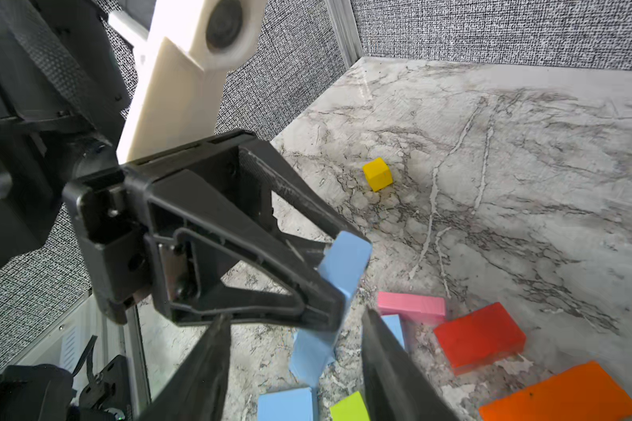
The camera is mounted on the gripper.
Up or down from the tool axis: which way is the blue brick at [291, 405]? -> Down
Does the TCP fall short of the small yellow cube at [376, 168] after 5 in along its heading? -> Yes
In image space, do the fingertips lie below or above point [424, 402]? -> Above
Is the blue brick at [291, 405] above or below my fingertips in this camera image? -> Below
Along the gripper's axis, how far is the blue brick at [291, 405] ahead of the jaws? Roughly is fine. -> Approximately 8 cm
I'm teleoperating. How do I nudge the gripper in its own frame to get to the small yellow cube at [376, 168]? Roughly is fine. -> 12 cm right, 8 cm down, 30 cm forward
